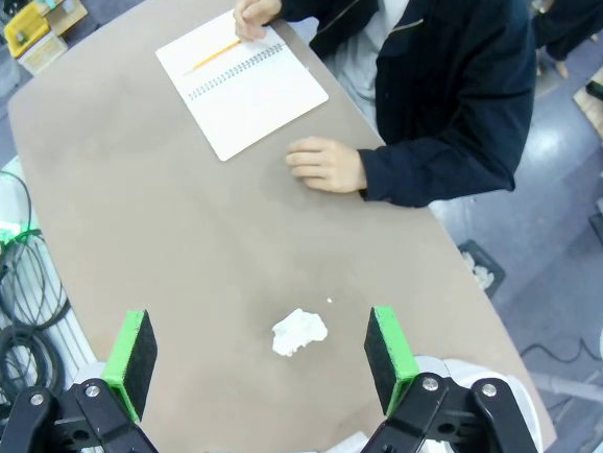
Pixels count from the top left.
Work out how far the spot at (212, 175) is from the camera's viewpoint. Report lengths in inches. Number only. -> 24
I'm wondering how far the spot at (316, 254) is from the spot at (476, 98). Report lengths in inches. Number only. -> 13
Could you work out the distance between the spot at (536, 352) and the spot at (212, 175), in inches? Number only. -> 62
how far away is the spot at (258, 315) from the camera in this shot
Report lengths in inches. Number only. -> 22
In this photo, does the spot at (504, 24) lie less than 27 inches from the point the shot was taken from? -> yep
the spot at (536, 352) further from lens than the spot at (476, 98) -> yep
